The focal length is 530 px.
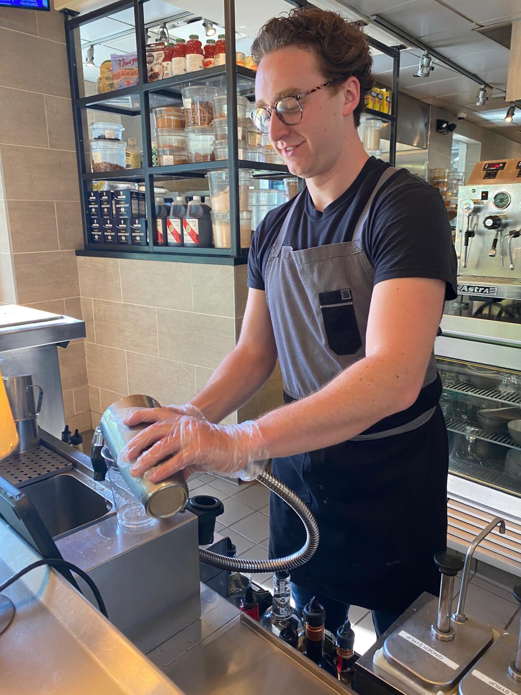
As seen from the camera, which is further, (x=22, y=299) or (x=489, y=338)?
(x=22, y=299)

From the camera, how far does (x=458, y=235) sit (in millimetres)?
2650

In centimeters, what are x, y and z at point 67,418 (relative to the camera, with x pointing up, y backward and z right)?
(-47, -351, -128)

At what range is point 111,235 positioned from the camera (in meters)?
3.22

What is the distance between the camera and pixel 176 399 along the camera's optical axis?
3070 mm

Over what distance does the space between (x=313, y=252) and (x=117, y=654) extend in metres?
0.82

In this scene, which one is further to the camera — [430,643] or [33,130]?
[33,130]

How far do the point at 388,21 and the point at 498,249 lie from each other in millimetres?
2172

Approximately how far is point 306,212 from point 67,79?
264cm

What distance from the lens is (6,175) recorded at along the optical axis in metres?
2.94

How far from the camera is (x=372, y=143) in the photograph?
11.7ft

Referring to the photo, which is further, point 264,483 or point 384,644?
point 264,483

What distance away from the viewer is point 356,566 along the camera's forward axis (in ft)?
4.06

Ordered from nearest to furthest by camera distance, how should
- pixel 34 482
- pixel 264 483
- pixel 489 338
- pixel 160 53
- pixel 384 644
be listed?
pixel 384 644, pixel 264 483, pixel 34 482, pixel 489 338, pixel 160 53

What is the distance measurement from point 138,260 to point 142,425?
96.6 inches

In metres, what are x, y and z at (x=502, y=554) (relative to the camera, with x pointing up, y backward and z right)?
(-0.84, -2.15, 0.98)

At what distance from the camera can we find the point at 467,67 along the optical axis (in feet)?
16.0

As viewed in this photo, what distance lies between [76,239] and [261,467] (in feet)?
9.54

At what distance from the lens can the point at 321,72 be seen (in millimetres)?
1033

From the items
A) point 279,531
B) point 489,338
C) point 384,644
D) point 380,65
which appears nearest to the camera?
point 384,644

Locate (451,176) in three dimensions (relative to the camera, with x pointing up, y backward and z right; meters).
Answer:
(2.24, -6.96, 2.51)

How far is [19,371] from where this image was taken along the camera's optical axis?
1429 millimetres

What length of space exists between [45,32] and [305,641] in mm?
3367
